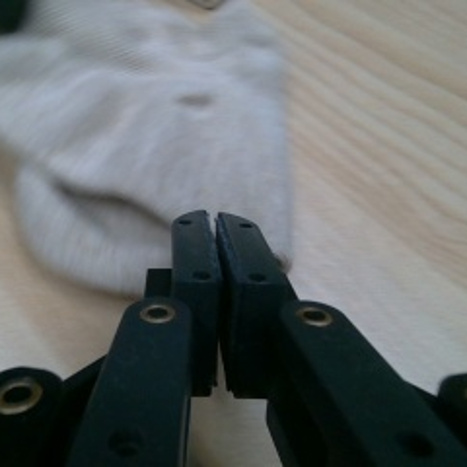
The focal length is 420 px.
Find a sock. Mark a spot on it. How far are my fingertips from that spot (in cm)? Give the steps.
Where the fingertips would meet: at (209, 258), depth ~ 11.2 cm
Sock: at (127, 92), depth ~ 13.3 cm
Forward = object depth - fingertip depth = 13.3 - 11.2 = 2.1 cm
Right of the fingertips ~ -2.4 cm
Down from the fingertips ~ -5.1 cm
Total distance = sqrt(forward**2 + right**2 + down**2) = sqrt(2.1**2 + (-2.4)**2 + (-5.1)**2) = 6.0 cm
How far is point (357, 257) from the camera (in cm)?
11.7
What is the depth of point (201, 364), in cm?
7.5
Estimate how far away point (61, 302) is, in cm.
10.9
